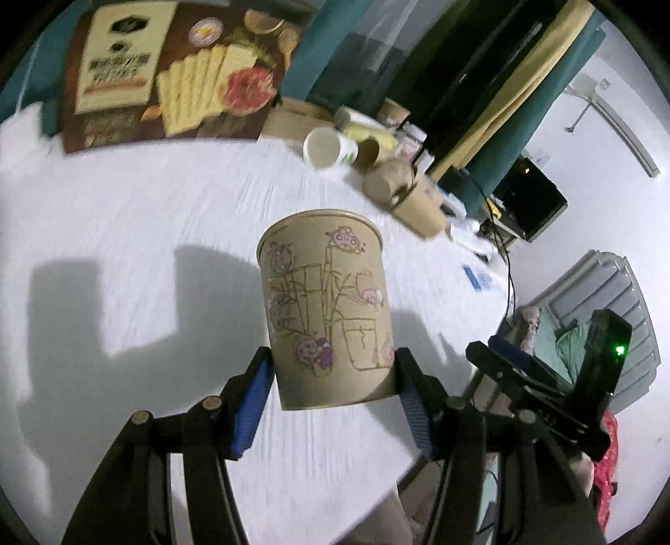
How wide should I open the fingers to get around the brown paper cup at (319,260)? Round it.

5 cm

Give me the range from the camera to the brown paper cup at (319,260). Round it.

10 cm

